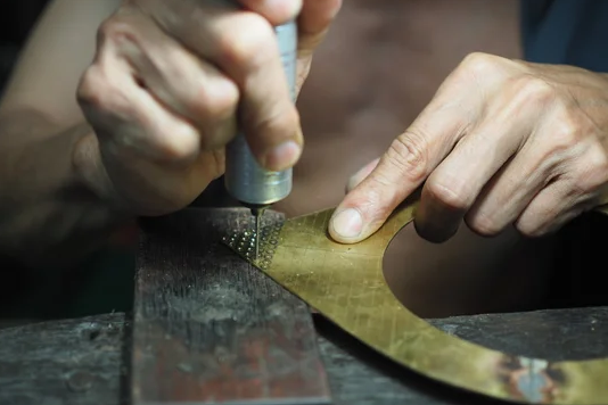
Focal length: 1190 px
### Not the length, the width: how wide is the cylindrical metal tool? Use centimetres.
2.6 centimetres

